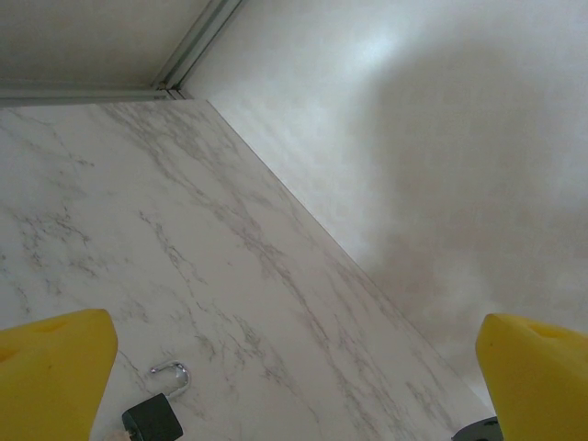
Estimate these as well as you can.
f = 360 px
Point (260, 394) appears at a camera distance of 32.4 cm.
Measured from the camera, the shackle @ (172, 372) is 27.6 cm away.
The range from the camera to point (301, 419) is 34.0 cm.
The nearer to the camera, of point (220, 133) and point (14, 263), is point (14, 263).
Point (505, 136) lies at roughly 53.4 cm from the camera.
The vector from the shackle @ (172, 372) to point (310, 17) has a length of 53.4 cm.
